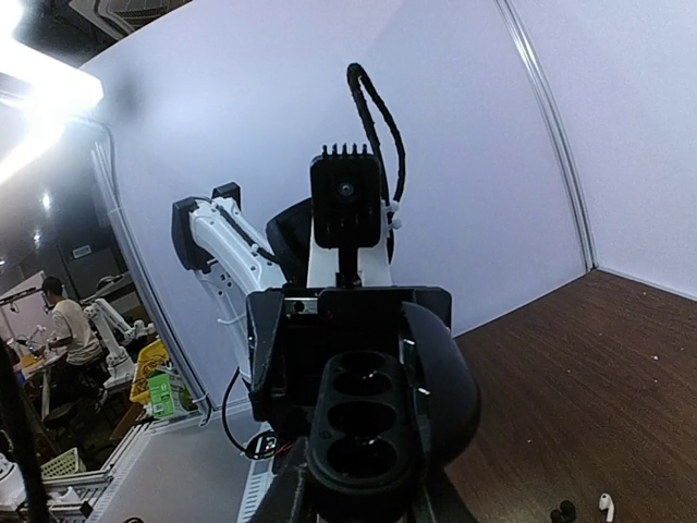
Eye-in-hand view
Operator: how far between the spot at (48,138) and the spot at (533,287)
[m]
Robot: 1.119 m
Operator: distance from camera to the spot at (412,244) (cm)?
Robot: 77.6 cm
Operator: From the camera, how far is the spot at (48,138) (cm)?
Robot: 53.3 cm
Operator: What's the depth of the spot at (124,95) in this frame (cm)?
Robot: 67.6 cm
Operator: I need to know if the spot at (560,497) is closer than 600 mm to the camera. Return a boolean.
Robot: true
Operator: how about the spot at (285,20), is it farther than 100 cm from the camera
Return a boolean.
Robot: false
